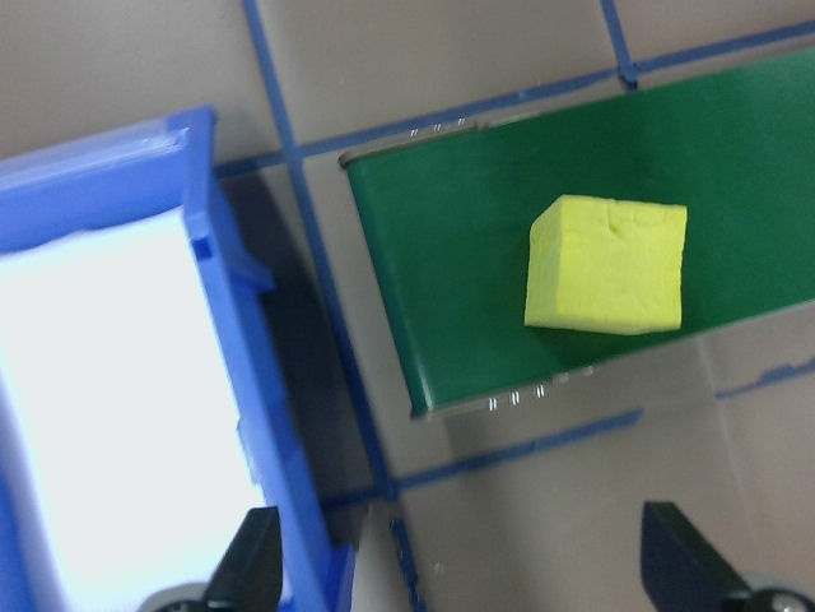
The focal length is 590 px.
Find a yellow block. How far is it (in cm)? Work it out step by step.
Location: (608, 264)
Opposite edges: (529, 260), (680, 270)
Span in the image = sqrt((680 - 529)**2 + (270 - 260)**2) = 151 px
Real span ~ 7.6 cm
Depth = focal length * real span / span in the image = 590 * 7.6 / 151 = 29.7 cm
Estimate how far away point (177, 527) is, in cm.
35.2
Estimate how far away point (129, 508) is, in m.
0.351
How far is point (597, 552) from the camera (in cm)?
39.5
